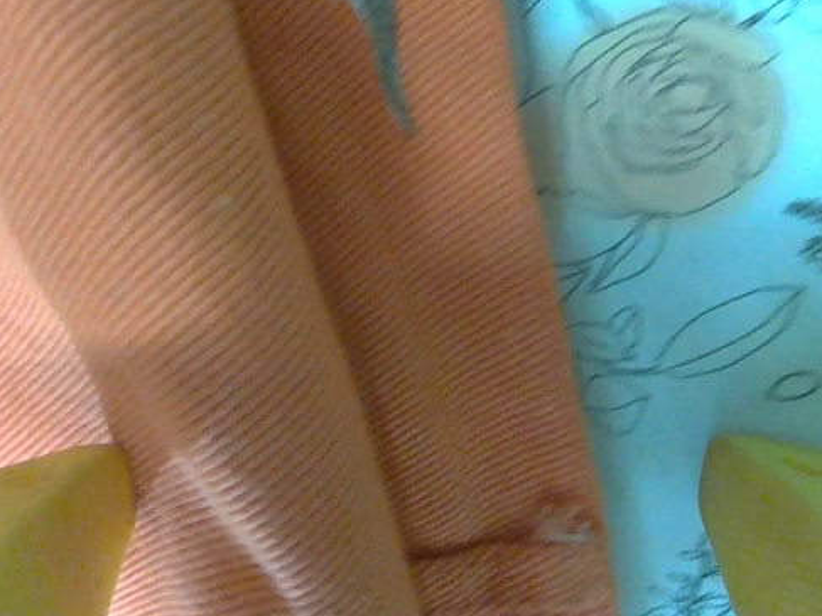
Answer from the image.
**Question:** Whether the folded layers at (203, 242) is to the gripper's right.
**Answer:** no

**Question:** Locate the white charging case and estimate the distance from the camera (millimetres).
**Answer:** This photo doesn't show any white charging case.

